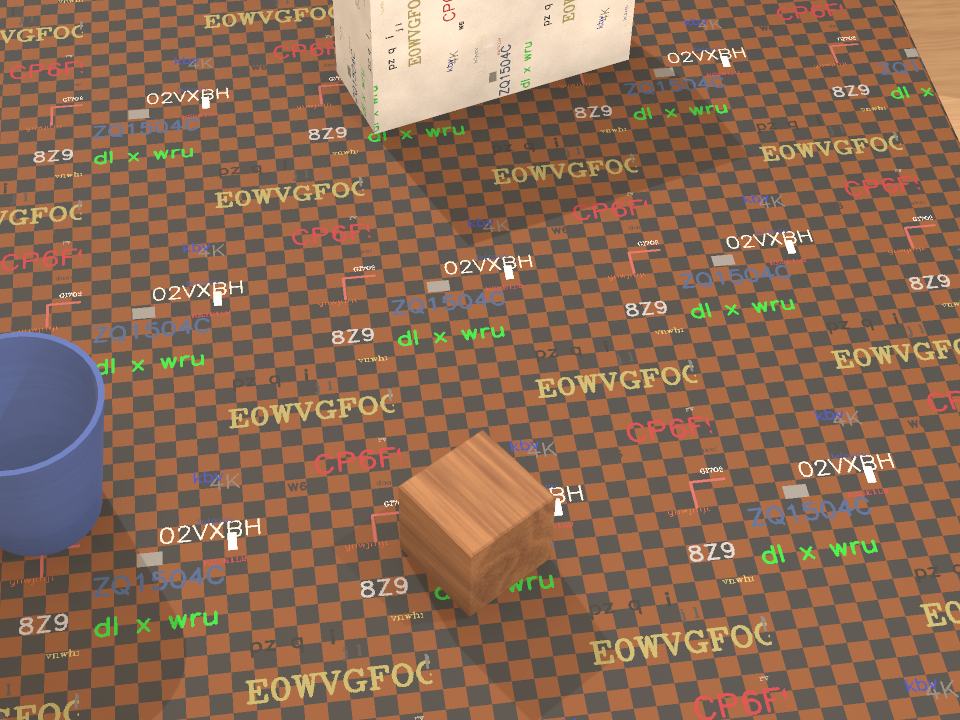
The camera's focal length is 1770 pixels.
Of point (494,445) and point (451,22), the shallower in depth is point (494,445).
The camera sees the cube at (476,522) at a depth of 32.5 in.
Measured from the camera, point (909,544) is 34.8 in away.
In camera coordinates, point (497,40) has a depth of 41.6 in.
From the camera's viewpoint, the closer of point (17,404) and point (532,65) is point (17,404).
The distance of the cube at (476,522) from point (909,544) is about 8.9 in.
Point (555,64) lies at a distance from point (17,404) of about 15.9 in.
